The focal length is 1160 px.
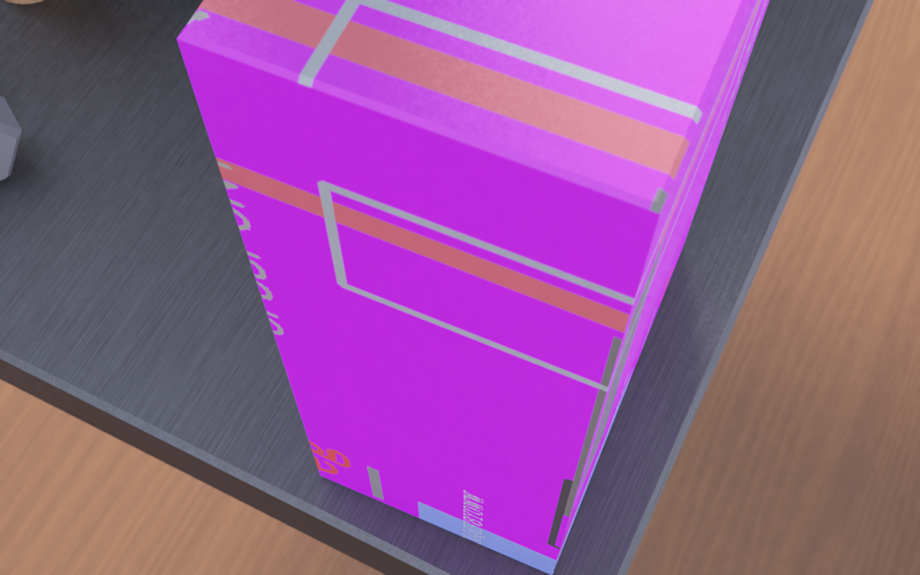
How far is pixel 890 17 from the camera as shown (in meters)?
1.532

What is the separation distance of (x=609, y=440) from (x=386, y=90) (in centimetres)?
18.0

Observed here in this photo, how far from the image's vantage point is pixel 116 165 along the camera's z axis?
1.117ft

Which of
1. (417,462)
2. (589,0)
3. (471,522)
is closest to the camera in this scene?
(589,0)

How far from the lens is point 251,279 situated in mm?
323

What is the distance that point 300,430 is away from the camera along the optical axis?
30.3 centimetres

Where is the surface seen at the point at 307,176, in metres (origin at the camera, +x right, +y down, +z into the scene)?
(-0.021, -0.015, 0.161)

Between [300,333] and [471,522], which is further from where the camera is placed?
[471,522]

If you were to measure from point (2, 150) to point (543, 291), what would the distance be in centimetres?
22.1

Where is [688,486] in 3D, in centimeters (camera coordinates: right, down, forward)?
(24.3, 21.2, 123.5)

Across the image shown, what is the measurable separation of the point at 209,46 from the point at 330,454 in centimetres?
14.9

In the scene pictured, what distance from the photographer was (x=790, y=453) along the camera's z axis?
125.3 centimetres

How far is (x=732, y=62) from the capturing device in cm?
17.0

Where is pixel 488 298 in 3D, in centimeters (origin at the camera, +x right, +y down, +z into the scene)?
(0.4, 0.2, 17.0)

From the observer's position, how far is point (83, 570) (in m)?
1.193

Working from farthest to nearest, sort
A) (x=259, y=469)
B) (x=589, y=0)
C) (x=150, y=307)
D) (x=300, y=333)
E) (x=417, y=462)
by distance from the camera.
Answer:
(x=150, y=307) > (x=259, y=469) > (x=417, y=462) > (x=300, y=333) > (x=589, y=0)

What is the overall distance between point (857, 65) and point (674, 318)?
1.297 meters

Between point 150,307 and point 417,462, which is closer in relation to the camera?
point 417,462

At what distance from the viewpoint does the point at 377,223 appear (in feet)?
0.538

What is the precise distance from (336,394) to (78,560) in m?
1.062

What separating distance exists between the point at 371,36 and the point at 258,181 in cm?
3.5

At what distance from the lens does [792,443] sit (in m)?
1.258

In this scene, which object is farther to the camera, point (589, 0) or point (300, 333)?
point (300, 333)
